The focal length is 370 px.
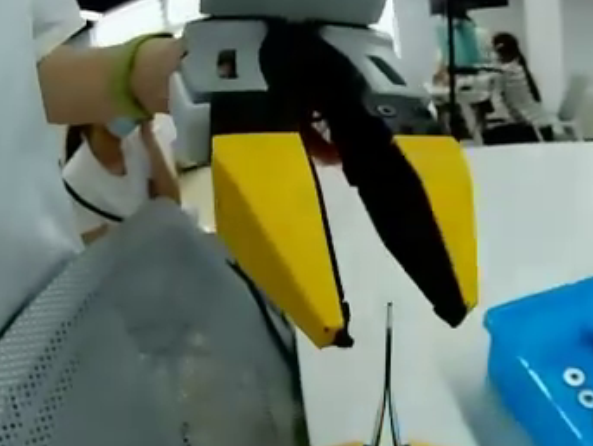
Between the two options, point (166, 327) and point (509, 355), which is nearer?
point (509, 355)

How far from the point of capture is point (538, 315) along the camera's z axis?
20.0cm

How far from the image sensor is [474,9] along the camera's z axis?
1435mm

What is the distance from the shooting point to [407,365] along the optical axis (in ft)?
0.790

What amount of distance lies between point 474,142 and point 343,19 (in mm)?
2247

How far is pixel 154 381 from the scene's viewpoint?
0.564ft

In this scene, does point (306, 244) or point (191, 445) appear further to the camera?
point (191, 445)

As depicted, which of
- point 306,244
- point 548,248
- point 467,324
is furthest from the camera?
point 548,248

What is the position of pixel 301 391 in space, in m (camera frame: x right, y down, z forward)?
(0.000, 0.127, 0.259)

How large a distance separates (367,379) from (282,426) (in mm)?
69

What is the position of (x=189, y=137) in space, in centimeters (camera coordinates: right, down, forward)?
(-3.2, -2.5, 10.1)

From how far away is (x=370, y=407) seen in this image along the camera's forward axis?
0.706ft

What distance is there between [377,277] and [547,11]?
4.033m

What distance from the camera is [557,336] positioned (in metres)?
0.205

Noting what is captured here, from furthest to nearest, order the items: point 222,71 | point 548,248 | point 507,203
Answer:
point 507,203, point 548,248, point 222,71

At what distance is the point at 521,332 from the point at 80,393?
0.261 m

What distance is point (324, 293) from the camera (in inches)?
3.00

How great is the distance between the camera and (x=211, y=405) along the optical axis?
0.186 metres

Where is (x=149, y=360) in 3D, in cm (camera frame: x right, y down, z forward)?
(-8.3, 7.0, 17.9)

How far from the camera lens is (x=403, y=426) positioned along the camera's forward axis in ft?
0.639

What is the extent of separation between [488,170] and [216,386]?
577 millimetres

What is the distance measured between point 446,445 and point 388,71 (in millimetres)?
201

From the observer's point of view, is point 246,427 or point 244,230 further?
point 246,427
